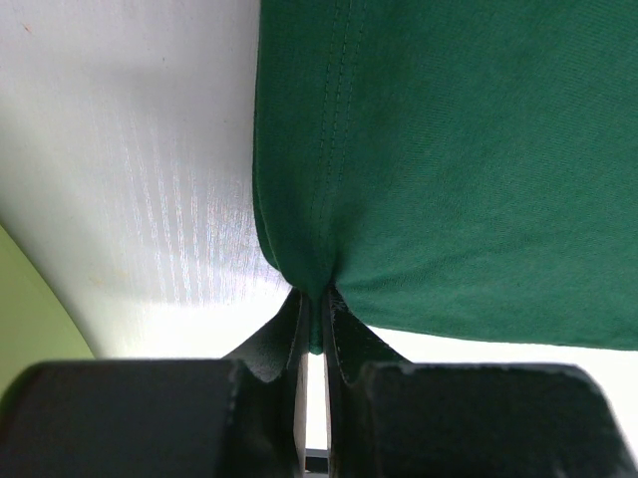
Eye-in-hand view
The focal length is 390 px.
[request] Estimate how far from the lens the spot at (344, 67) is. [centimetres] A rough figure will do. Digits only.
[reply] 9
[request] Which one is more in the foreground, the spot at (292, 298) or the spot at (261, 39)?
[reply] spot at (261, 39)
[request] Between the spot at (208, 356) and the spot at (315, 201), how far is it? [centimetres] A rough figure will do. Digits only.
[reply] 10
